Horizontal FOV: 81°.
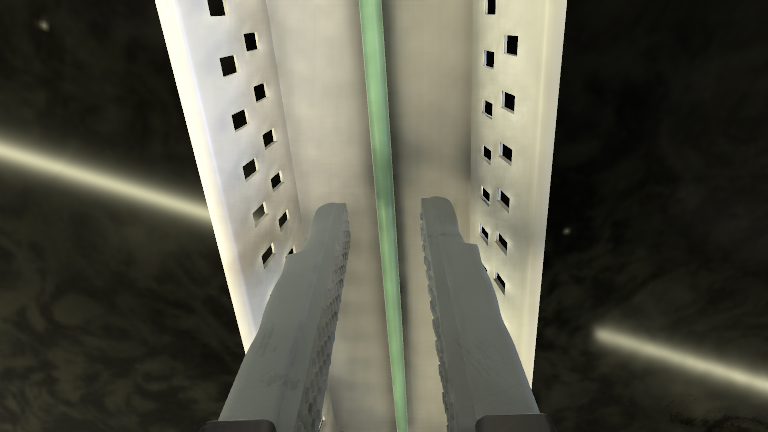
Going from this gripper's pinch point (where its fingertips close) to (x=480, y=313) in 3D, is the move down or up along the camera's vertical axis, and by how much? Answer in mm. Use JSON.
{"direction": "down", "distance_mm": 20}

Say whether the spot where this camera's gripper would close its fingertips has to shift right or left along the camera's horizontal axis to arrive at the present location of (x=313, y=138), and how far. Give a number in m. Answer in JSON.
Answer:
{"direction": "left", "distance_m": 0.029}

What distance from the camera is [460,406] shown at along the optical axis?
7.8 centimetres

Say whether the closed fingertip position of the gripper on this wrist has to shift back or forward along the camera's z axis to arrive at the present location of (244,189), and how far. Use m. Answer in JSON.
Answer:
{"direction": "back", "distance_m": 0.022}

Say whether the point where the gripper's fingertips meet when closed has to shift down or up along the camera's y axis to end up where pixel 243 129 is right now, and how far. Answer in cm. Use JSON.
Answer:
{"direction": "up", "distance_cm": 3.0}

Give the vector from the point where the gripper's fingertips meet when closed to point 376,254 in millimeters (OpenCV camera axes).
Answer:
(-4, 16, 36)

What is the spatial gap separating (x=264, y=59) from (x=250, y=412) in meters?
0.123

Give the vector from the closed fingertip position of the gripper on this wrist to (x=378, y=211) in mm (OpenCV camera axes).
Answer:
(-3, -3, 19)

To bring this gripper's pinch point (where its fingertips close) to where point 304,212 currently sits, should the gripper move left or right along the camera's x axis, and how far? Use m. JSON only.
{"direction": "left", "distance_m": 0.035}

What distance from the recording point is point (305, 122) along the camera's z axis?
0.587 ft

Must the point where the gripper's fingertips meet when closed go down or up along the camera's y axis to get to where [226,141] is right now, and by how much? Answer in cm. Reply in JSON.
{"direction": "up", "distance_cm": 2.4}

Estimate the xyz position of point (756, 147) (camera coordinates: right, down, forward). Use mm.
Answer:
(152, -28, 182)

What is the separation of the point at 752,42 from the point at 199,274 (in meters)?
0.247

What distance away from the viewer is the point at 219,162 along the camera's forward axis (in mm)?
132

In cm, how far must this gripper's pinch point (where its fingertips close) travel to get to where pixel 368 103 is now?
4.5

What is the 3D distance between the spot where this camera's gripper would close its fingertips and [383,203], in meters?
0.017

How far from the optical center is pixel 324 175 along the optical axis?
0.188 metres

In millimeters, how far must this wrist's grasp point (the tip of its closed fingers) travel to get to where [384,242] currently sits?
26

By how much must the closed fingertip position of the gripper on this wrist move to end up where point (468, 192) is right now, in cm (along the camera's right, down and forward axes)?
(3.6, -1.2, 2.2)

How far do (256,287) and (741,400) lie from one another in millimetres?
262
